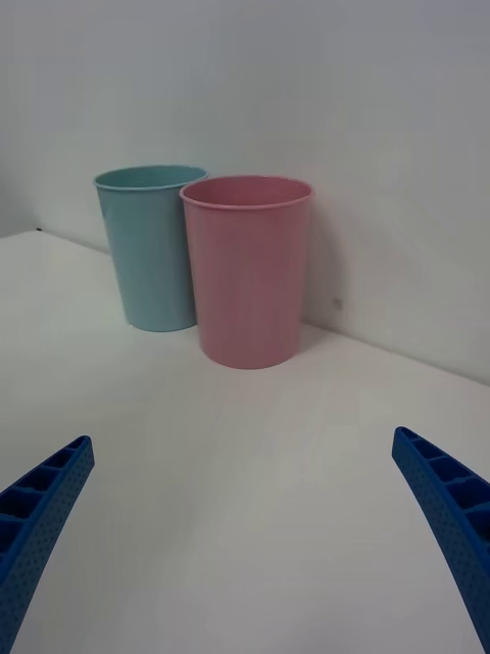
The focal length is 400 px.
The depth of the pink bin at column 250, row 272 is 476 millimetres.
The direct distance between the pink bin at column 250, row 272 and pixel column 431, row 297 works out to 236 millimetres.
Measured from the camera, the closer of pixel column 85, row 339 and pixel column 279, row 270 is pixel column 279, row 270.
Seen from the camera, pixel column 254, row 541 lies at a depth of 346 millimetres.
The depth at pixel column 287, row 416 is 472 millimetres.
